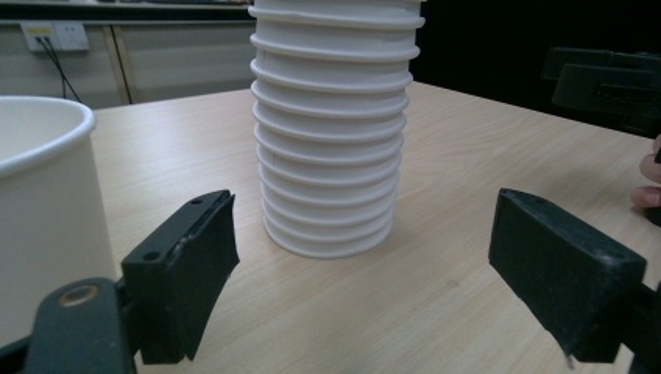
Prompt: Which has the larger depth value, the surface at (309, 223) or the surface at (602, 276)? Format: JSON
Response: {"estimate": "surface at (309, 223)"}

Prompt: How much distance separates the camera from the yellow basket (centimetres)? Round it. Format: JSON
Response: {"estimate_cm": null}

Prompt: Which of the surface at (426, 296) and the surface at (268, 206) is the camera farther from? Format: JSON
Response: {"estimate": "surface at (268, 206)"}

